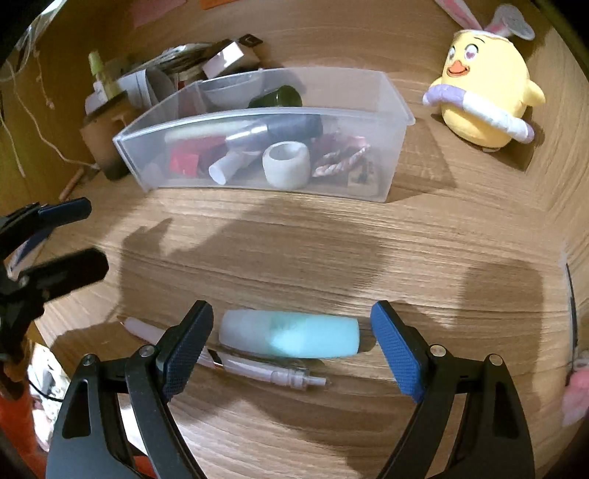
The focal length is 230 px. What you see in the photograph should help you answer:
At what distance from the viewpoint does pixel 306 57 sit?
0.288 metres

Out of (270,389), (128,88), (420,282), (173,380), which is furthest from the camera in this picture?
(128,88)

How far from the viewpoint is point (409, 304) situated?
0.118m

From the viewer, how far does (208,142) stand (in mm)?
153

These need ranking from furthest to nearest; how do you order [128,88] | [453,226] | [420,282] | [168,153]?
[128,88] > [168,153] > [453,226] > [420,282]

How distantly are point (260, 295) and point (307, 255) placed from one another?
0.040 meters

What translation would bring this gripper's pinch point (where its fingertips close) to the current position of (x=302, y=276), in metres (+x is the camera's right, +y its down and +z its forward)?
(0.006, -0.017, 0.009)

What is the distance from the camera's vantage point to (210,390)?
0.100 metres

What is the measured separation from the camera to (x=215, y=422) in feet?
0.290

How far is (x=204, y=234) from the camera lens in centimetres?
16.8

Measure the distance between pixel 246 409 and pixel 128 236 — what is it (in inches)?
7.30

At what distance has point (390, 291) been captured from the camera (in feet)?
0.410

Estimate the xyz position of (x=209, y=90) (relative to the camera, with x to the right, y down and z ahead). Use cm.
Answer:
(-11.3, -21.4, 25.0)

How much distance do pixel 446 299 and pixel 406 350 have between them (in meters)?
0.072

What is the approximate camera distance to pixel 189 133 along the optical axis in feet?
0.479

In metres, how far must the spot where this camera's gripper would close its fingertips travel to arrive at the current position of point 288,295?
0.007

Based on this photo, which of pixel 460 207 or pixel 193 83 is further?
pixel 193 83

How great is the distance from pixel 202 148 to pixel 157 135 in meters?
0.044

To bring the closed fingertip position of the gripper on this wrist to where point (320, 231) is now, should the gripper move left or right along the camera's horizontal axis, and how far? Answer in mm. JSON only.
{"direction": "right", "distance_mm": 20}

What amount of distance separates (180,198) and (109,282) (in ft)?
0.348

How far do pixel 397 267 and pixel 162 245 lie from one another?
0.585 ft

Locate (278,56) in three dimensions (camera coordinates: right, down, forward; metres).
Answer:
(-0.020, -0.324, 0.293)

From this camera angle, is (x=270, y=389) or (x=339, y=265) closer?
(x=270, y=389)

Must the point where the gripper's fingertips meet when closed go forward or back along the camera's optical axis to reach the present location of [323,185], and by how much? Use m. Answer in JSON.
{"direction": "forward", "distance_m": 0.039}

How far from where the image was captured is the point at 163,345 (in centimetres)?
6.9

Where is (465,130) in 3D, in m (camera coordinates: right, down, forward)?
(0.217, -0.140, 0.192)

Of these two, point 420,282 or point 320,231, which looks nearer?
point 420,282
